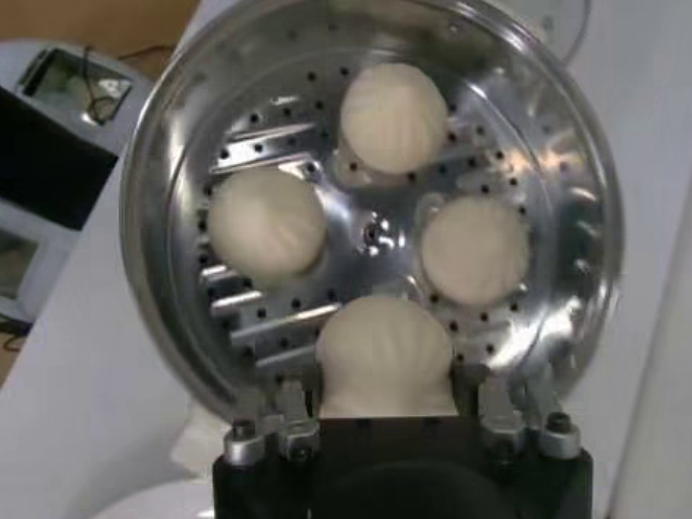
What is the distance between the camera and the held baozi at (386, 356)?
8.9 inches.

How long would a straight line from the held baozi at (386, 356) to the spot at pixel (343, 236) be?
5.5 inches.

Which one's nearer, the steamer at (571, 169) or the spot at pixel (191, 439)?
The spot at pixel (191, 439).

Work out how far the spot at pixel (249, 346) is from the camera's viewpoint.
12.9 inches.

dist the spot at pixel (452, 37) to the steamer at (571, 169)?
4.9 inches.

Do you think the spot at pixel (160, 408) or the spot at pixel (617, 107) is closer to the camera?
The spot at pixel (160, 408).

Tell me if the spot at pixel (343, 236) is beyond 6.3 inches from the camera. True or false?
True.

